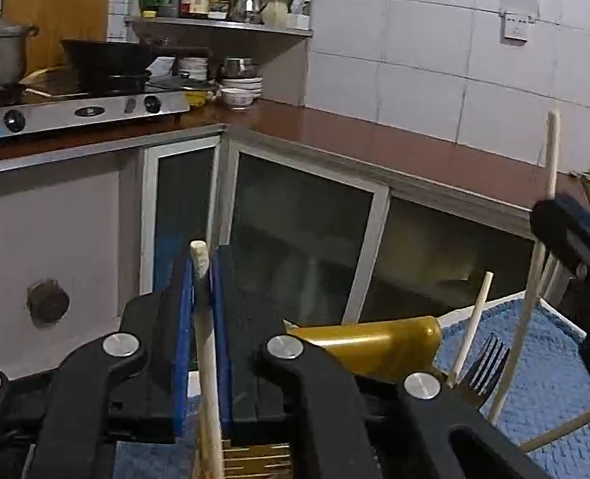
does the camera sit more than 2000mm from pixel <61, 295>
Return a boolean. false
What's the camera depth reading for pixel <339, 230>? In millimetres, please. 1239mm
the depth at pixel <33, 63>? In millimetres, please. 1177mm
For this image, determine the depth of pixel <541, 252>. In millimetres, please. 177mm
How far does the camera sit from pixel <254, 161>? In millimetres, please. 1308mm
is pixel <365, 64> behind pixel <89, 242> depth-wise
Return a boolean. true
